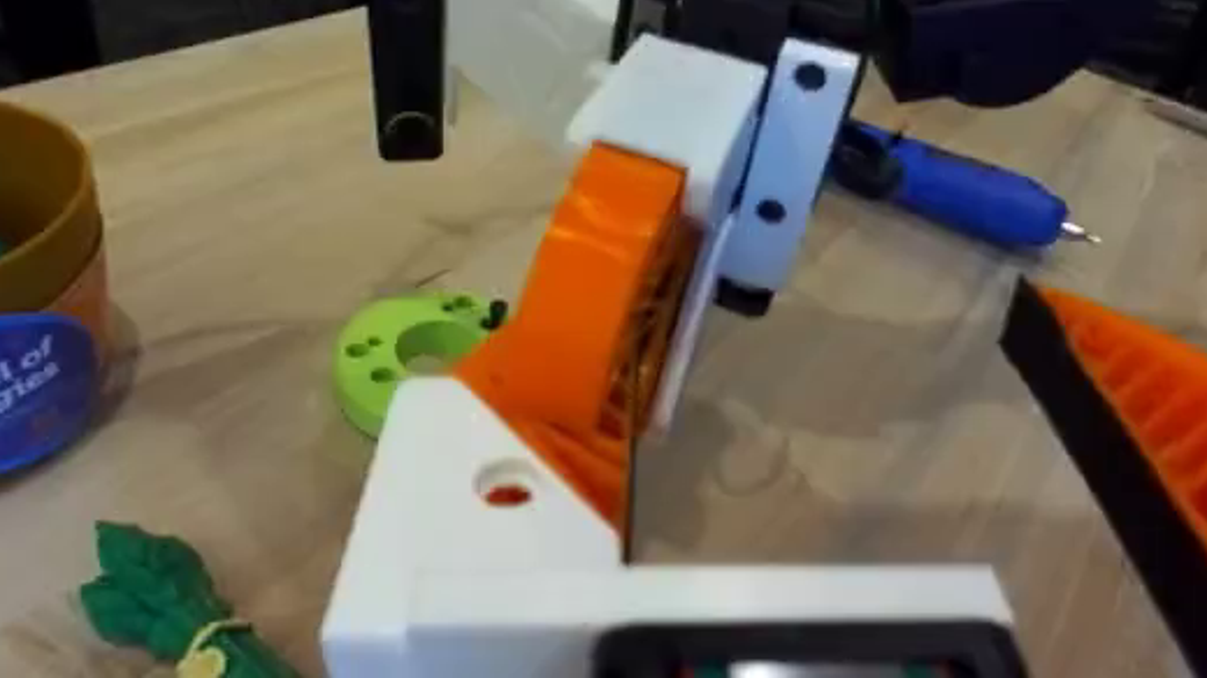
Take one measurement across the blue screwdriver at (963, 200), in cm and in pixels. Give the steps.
Real size: about 4.5 cm
Opposite edges: (954, 228), (978, 160)
Size in pixels = sqrt((978 - 954)^2 + (228 - 160)^2) = 72 px
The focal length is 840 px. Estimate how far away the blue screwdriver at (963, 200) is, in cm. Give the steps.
Depth = focal length * real size / size in pixels = 840 * 4.5 / 72 = 52.5 cm
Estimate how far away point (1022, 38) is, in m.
0.272
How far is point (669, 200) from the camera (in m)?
0.142
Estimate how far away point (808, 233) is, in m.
0.523
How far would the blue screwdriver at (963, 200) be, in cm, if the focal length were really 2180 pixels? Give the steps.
Depth = focal length * real size / size in pixels = 2180 * 4.5 / 72 = 136.2 cm
